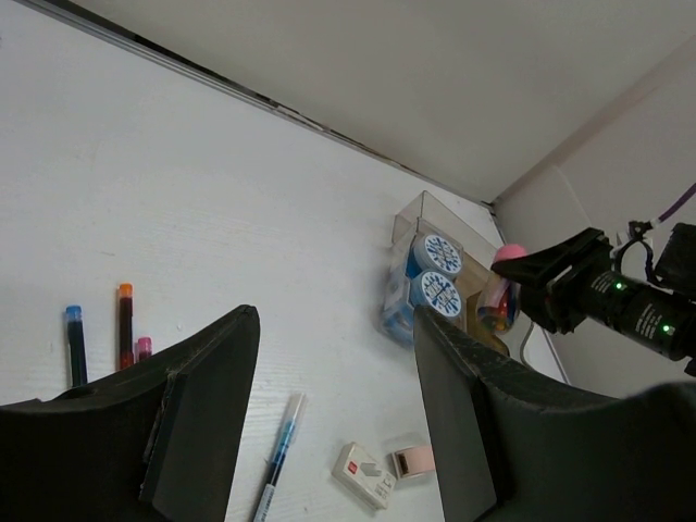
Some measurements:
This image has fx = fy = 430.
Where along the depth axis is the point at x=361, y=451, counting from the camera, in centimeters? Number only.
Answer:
38.0
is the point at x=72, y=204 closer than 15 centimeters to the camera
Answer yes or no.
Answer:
No.
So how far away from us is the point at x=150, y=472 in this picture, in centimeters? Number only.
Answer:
7.0
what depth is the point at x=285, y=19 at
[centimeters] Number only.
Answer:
52.8
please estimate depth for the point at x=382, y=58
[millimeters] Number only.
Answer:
604
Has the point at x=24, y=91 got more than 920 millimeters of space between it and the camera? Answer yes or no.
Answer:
No.
